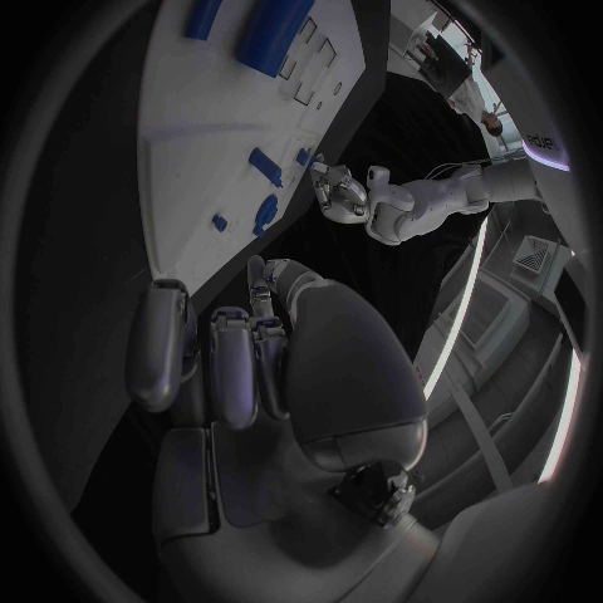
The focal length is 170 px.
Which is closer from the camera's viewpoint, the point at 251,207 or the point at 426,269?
the point at 251,207

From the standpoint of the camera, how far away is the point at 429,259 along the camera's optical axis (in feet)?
3.21

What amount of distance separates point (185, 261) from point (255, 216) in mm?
169

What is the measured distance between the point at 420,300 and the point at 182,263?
1.29 meters

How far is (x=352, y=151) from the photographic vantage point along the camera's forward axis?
0.66 meters

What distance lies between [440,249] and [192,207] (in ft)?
4.92

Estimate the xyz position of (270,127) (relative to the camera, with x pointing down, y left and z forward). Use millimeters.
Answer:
(-165, 31, 160)

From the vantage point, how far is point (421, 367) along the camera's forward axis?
2.23 m

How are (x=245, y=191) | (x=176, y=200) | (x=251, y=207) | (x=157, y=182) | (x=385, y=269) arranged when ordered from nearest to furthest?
(x=157, y=182) < (x=176, y=200) < (x=245, y=191) < (x=251, y=207) < (x=385, y=269)

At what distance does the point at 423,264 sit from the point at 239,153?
4.094 ft

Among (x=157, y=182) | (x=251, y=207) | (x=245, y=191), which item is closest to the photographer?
(x=157, y=182)

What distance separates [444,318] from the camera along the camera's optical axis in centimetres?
242.0

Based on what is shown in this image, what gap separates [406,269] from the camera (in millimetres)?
927

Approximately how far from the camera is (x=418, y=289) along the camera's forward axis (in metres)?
0.98

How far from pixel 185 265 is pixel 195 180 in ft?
0.31

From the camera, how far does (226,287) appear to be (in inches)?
16.88

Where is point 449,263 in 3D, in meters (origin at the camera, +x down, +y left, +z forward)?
(-0.254, -1.257, 1.058)

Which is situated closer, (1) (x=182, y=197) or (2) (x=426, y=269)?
(1) (x=182, y=197)

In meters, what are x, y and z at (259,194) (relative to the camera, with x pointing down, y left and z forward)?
(-0.137, 0.060, 0.246)

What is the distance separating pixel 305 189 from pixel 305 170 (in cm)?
13.6

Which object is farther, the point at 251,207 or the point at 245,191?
the point at 251,207

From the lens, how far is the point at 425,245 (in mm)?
950

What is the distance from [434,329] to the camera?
2435mm
